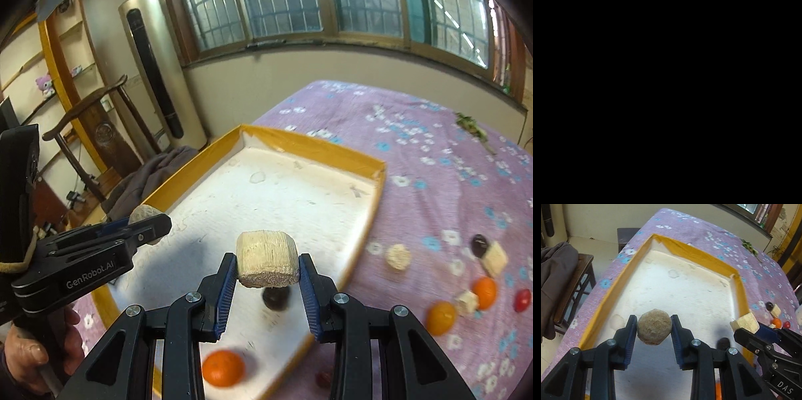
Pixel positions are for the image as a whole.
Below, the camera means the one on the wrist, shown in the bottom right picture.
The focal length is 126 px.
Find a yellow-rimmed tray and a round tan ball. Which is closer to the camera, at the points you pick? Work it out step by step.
Yellow-rimmed tray: pixel (698, 251), depth ≈ 26.3 cm
Round tan ball: pixel (654, 326), depth ≈ 9.8 cm
Depths: 9.8 < 26.3
Answer: round tan ball
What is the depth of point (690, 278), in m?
0.26
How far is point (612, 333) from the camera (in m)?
0.15
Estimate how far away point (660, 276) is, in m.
0.24
